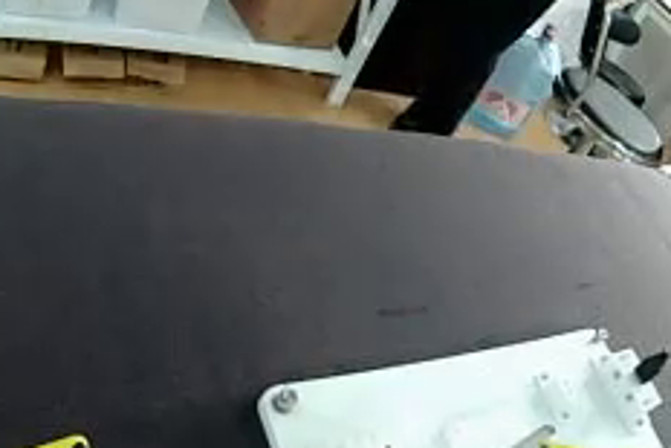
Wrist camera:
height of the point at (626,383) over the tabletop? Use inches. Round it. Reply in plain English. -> It's 1 inch up.
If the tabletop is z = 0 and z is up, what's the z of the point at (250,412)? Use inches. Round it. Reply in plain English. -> It's 0 inches up.
